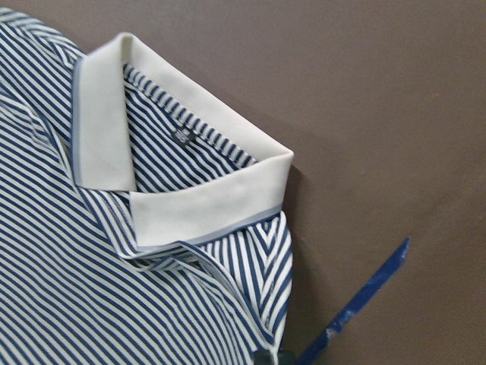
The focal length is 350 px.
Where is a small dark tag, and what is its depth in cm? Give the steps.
Location: (183, 136)
Edge pixels: (175, 142), (190, 130)
Span in pixels = √((190 − 175)² + (142 − 130)²) = 19 px
Actual span ≈ 1.4 cm
Distance = focal length × actual span ÷ span in pixels = 350 × 1.4 ÷ 19 = 25.8 cm
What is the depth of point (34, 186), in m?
0.27
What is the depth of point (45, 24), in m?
0.28
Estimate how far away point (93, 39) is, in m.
0.28
